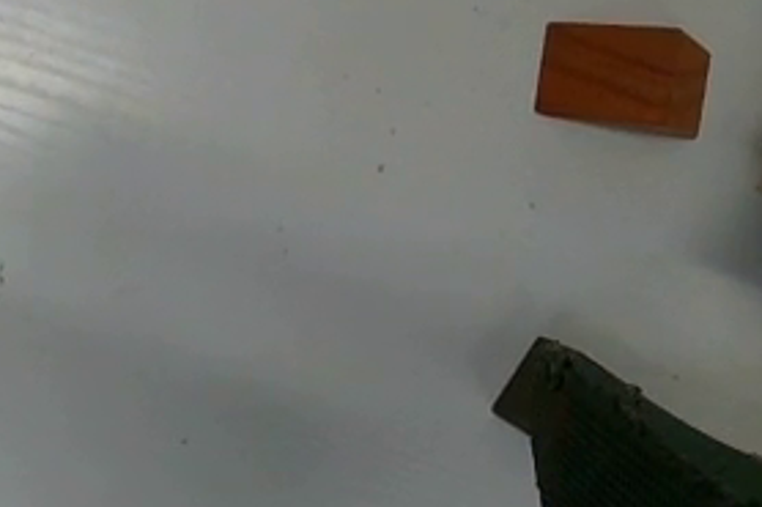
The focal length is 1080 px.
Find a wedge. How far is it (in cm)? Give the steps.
Pixel: (623, 78)
Opposite edges: (542, 64), (704, 88)
Apparent size = √((704 − 542)² + (88 − 64)²) = 164 px
Real size ≈ 5.3 cm
Depth = focal length × real size / apparent size = 1080 × 5.3 / 164 = 34.9 cm
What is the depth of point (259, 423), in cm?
33.8
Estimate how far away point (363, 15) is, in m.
0.333
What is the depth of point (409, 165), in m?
0.339
